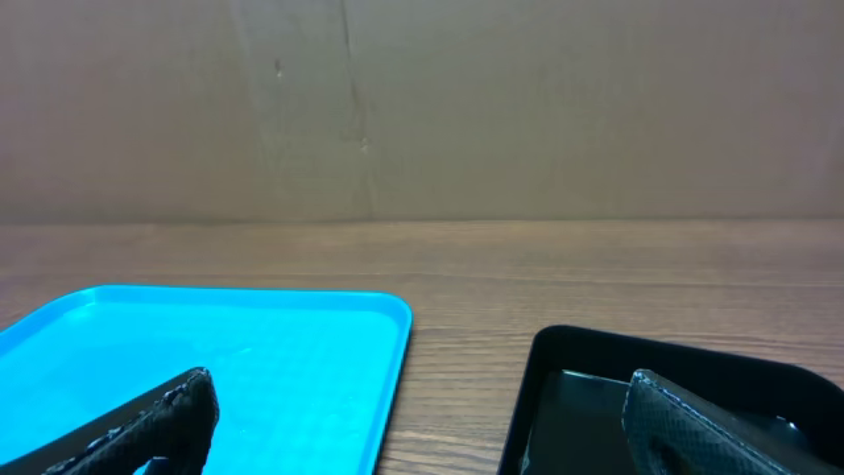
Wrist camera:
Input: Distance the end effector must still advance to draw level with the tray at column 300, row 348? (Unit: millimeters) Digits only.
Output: 241
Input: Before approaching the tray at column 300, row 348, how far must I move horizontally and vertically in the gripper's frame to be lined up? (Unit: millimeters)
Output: left by 110, then down by 186
